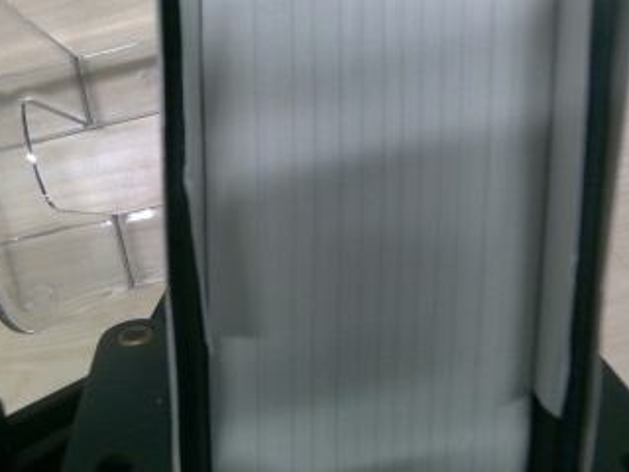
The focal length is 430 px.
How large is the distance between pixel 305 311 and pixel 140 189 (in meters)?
0.221

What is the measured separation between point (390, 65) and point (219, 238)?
0.032 m

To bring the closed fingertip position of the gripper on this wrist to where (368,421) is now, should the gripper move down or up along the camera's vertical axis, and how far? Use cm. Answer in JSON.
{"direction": "down", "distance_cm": 1.9}

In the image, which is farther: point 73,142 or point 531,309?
point 73,142

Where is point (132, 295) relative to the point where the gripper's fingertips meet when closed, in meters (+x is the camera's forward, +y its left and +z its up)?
(0.141, 0.112, -0.030)

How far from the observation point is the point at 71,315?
0.827ft

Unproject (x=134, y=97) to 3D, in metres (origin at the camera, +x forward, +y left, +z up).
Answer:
(0.247, 0.108, 0.083)

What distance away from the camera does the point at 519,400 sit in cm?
6.3

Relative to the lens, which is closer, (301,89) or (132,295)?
(301,89)

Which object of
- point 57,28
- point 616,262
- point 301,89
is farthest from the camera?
point 616,262

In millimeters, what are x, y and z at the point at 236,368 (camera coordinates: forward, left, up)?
(59, 11, -19)

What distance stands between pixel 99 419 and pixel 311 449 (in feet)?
0.099

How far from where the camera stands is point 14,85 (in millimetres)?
237

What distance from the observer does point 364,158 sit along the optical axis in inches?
2.25

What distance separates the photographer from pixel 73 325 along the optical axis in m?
0.253

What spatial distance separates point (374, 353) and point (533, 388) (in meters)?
0.024

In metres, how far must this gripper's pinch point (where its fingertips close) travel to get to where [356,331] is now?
0.055

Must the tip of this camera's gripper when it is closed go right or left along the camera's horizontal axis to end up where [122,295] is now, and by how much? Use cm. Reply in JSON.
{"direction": "left", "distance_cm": 11.8}

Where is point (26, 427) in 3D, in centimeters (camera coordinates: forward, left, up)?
(6.0, 4.3, -2.9)

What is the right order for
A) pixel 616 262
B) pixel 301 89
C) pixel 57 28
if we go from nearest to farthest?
pixel 301 89 < pixel 57 28 < pixel 616 262

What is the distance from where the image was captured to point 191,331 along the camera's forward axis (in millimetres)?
59

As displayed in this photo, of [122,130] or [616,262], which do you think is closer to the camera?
[122,130]

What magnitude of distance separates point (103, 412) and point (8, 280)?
0.246m

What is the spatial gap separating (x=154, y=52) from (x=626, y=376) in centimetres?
35.8

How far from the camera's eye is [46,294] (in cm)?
24.9

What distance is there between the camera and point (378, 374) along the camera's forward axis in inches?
2.40

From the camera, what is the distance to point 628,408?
0.212 ft
